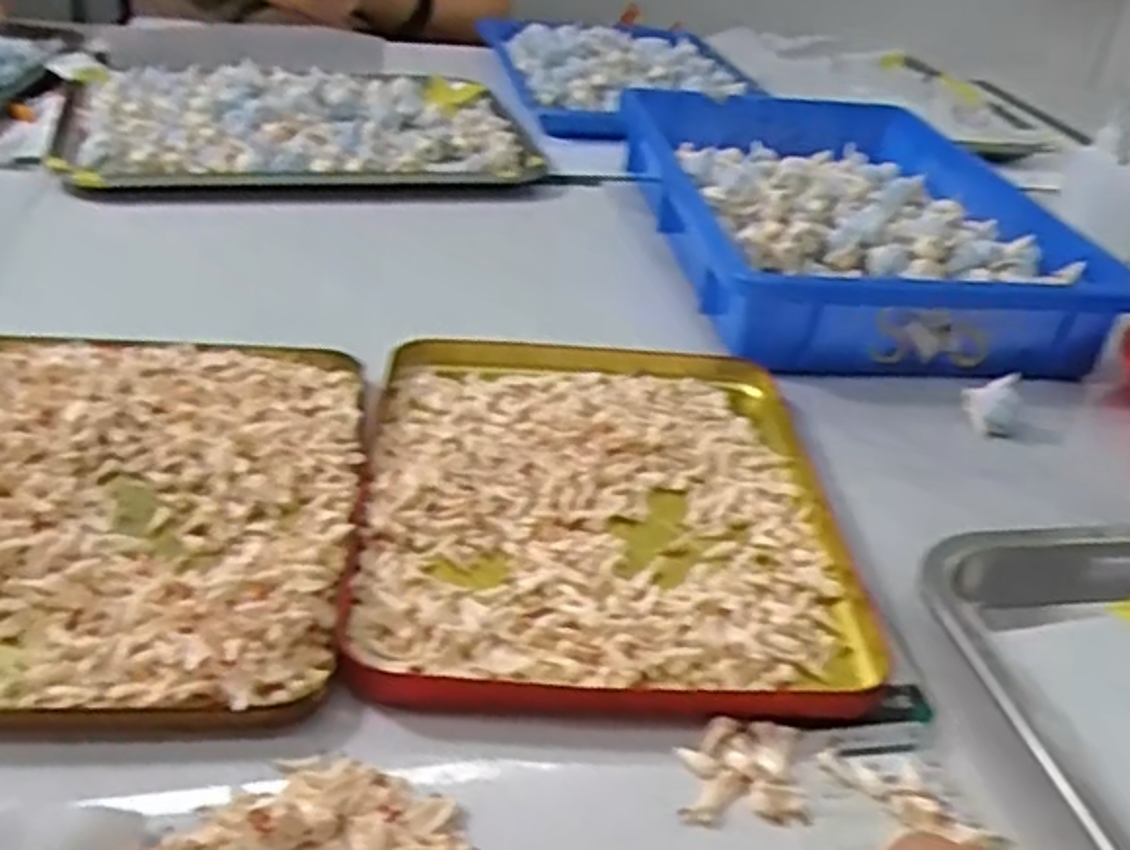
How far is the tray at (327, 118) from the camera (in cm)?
85.9
